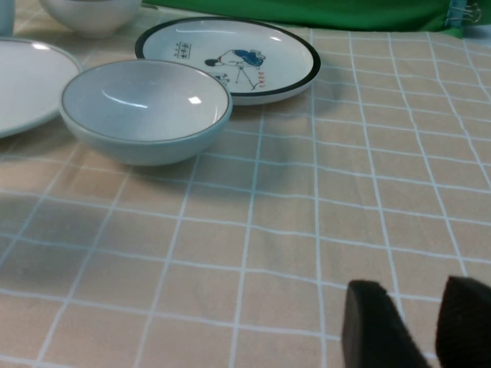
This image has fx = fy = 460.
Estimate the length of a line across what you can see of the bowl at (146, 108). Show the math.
Physical span ≈ 12.0 cm
Edges: (61, 112), (230, 112)
Apparent span = 230 − 61 = 169 px
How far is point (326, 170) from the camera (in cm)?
37.8
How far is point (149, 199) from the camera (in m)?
0.33
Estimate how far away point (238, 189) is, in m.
0.35
